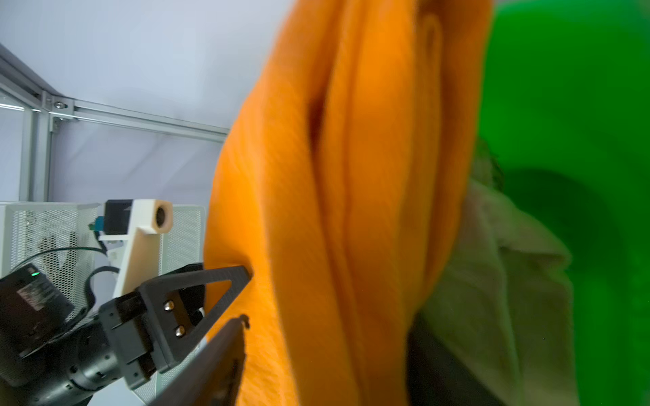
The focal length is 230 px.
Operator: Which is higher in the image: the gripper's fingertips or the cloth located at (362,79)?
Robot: the cloth located at (362,79)
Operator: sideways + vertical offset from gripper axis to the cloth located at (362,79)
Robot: right by 11 mm, up by 88 mm
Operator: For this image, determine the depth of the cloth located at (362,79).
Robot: 63 mm
